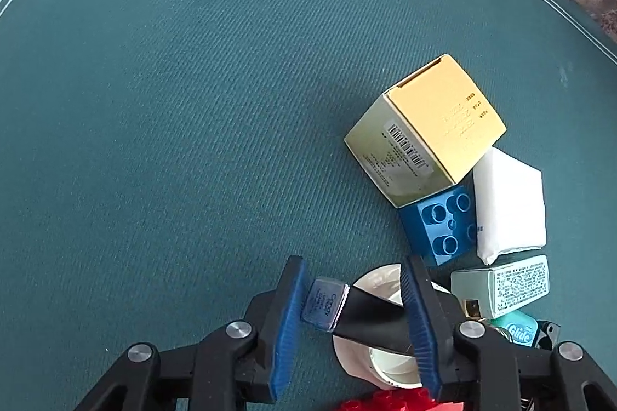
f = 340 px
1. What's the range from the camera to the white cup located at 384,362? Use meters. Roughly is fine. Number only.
0.13
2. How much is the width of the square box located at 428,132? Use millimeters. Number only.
44
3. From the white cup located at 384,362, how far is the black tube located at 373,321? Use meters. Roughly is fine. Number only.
0.04
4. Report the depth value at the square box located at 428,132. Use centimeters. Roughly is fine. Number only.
12
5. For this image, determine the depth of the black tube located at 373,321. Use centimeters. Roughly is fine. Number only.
10
